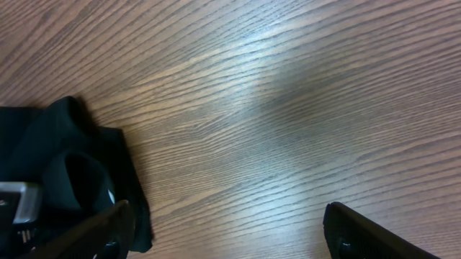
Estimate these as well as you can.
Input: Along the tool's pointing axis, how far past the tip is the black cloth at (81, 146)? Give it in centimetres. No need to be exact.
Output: 19 cm.
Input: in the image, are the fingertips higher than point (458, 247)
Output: Yes.
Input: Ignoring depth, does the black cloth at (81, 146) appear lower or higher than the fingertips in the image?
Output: Higher.
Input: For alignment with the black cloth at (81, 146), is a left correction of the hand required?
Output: Yes.
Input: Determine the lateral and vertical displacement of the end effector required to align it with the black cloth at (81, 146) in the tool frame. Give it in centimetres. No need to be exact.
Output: Left 19 cm, then down 7 cm.
